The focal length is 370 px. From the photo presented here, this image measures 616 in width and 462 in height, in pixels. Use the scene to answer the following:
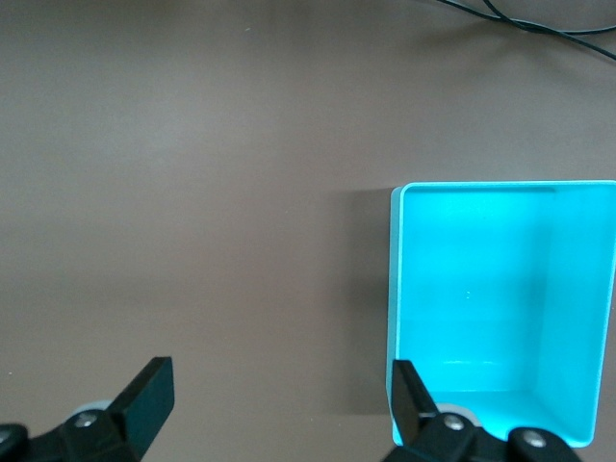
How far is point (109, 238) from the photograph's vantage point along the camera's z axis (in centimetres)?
51.6

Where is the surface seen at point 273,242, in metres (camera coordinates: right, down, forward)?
(-0.050, 0.013, 0.513)

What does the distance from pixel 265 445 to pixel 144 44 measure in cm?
59.0

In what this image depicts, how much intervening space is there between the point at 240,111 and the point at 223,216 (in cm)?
14.1

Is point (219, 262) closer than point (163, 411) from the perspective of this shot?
No

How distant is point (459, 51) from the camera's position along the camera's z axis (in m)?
0.471

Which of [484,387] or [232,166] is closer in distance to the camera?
[232,166]

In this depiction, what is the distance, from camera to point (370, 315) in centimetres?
52.6

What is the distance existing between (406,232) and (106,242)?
416 millimetres

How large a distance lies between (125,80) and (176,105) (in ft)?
0.242

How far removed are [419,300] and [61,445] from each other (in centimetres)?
48.0

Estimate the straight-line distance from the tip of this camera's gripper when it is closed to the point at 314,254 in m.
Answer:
0.353

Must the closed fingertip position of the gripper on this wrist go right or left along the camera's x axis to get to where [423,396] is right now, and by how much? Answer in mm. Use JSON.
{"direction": "right", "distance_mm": 47}

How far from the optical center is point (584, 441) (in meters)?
0.430

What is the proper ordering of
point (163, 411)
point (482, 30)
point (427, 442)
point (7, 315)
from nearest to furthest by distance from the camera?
point (427, 442) < point (163, 411) < point (482, 30) < point (7, 315)

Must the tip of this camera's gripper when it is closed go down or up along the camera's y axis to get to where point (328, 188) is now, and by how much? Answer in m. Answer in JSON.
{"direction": "up", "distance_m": 0.119}

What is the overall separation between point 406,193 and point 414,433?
412 mm

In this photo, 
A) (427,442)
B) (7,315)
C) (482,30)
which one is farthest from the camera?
(7,315)

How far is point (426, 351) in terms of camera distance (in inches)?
21.03

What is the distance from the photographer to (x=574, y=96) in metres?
0.477

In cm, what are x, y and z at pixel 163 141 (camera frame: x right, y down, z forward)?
(-19.6, -12.1, 49.5)

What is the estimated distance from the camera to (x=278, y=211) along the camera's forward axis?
507 millimetres

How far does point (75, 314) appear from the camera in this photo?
534 mm

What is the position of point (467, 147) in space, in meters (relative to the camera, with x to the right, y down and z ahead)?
(0.207, -0.112, 0.489)

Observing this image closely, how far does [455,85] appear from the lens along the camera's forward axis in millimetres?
478

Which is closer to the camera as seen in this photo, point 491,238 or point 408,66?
point 408,66

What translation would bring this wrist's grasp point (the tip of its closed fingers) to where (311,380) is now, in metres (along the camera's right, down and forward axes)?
(0.012, 0.157, 0.379)
